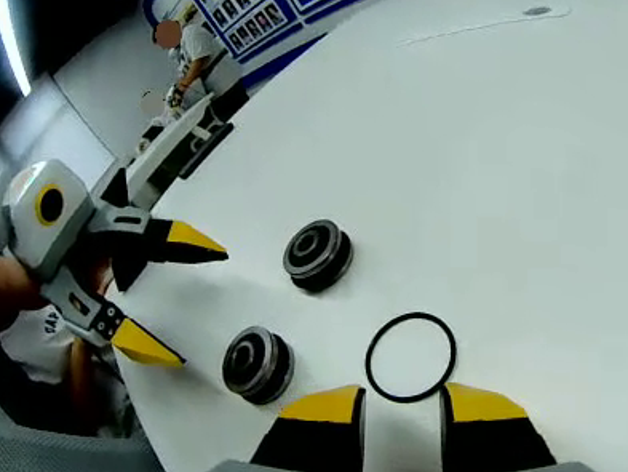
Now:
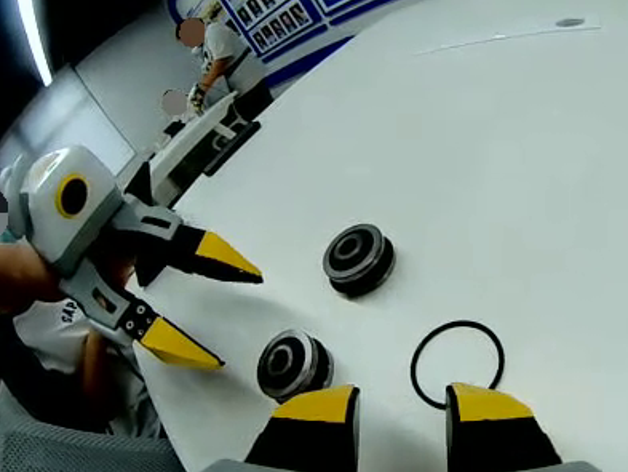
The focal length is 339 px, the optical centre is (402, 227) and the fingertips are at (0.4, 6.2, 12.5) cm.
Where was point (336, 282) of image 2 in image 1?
[295, 278]
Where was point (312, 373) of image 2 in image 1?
[272, 367]
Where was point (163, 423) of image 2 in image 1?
[141, 421]
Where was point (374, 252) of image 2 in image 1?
[331, 247]
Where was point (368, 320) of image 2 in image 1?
[326, 315]
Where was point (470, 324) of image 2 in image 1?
[423, 315]
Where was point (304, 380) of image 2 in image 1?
[264, 374]
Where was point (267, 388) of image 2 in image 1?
[231, 383]
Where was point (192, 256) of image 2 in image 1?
[165, 244]
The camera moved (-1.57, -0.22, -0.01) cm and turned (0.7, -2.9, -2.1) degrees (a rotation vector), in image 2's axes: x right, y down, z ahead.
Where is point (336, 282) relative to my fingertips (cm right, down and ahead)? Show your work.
Same point in image 1: (295, 278)
Lens distortion: too large to triangulate
Depth ≈ 19.2 cm
Right of the camera = (x − centre x) × depth / focal length = (336 − 402) × 19.2 / 339 = -3.7 cm
Down from the camera = (y − centre y) × depth / focal length = (282 − 227) × 19.2 / 339 = 3.1 cm
Offset = (right, down, depth) − fingertips = (-3.7, 3.1, 19.2) − (0.4, 6.2, 12.5) = (-4.1, -3.1, 6.7) cm
Would the fingertips close on that exact spot? no
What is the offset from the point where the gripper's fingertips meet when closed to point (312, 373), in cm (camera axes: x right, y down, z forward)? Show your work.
Same point in image 1: (272, 367)
Lens distortion: too large to triangulate
Depth ≈ 15.4 cm
Right of the camera ≈ -4.5 cm
Down from the camera ≈ 7.3 cm
Offset = (right, down, depth) − fingertips = (-4.5, 7.3, 15.4) − (0.4, 6.2, 12.5) = (-4.9, 1.1, 2.9) cm
Would the fingertips close on that exact spot? no
